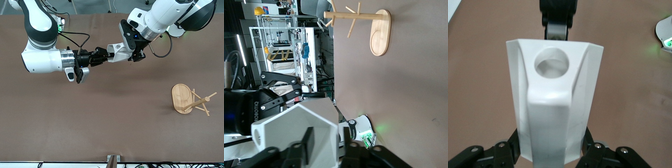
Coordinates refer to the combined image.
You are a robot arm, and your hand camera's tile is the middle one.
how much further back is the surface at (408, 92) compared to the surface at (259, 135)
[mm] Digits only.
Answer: 402
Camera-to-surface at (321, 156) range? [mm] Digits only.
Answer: 155
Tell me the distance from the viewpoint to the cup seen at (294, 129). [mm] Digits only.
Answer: 166
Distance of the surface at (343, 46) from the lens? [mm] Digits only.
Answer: 1132
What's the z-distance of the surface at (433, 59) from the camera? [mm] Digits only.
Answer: 455
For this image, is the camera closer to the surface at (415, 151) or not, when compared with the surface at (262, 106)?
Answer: no
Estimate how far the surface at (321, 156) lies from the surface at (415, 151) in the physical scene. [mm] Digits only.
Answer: 590
